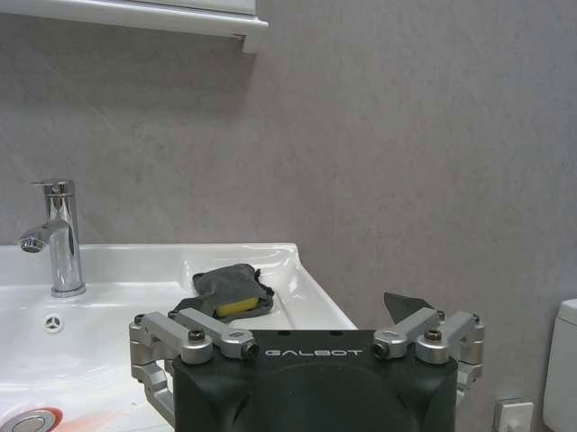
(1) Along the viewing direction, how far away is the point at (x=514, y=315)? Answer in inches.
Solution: Maybe 34 inches.
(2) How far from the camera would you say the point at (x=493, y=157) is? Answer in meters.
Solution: The depth is 0.79 meters.
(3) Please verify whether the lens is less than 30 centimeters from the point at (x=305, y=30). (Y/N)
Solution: N.
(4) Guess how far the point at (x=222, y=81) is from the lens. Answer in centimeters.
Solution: It's about 65 centimeters away.
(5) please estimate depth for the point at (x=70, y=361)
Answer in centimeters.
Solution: Close to 53 centimeters.
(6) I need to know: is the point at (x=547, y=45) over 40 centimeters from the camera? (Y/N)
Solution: Y.
